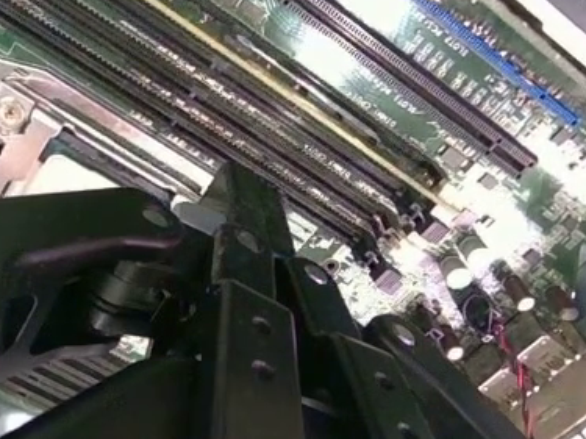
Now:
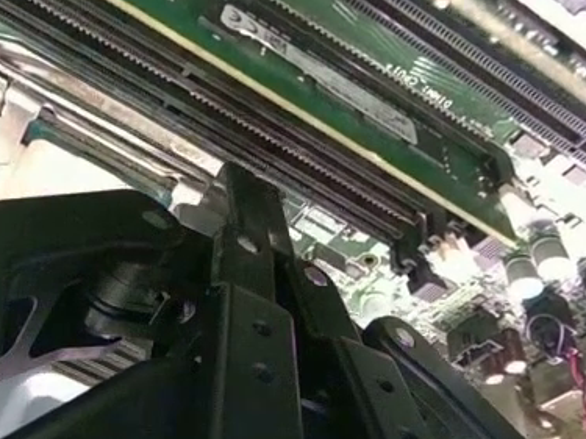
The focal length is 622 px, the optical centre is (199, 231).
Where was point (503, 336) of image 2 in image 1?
[442, 329]
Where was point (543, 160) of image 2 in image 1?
[463, 169]
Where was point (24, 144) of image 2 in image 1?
[40, 161]
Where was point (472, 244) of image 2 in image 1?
[421, 235]
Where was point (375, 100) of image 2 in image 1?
[342, 119]
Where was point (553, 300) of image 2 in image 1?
[478, 293]
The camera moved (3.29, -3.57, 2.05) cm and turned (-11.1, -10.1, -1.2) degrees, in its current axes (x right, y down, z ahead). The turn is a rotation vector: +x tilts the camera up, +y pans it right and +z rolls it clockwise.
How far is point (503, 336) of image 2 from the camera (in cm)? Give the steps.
Match in image 1: (442, 329)
Lens distortion: small
With the camera's turn undone = (442, 329) rotated by (11.1, 10.1, 1.2) degrees = (574, 217)
Disparity in y = 217 - 336 = -119 px
Pixels from centre = 217 - 231 = -14 px
Depth = (focal length × move down - pixels from centre × move ahead) / disparity = (622 × (-3.57) - (-14) × 2.05) / (-119) = (-2220.54 - (-28.7)) / (-119) = -2191.84 / (-119) = 18.4 cm
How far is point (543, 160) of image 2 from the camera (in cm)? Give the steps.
Match in image 1: (463, 169)
Lens distortion: small
With the camera's turn undone = (463, 169) rotated by (11.1, 10.1, 1.2) degrees = (622, 38)
Disparity in y = 38 - 160 = -122 px
Pixels from centre = 38 - 231 = -193 px
Depth = (focal length × move down - pixels from centre × move ahead) / disparity = (622 × (-3.57) - (-193) × 2.05) / (-122) = (-2220.54 - (-395.65)) / (-122) = -1824.89 / (-122) = 15.0 cm
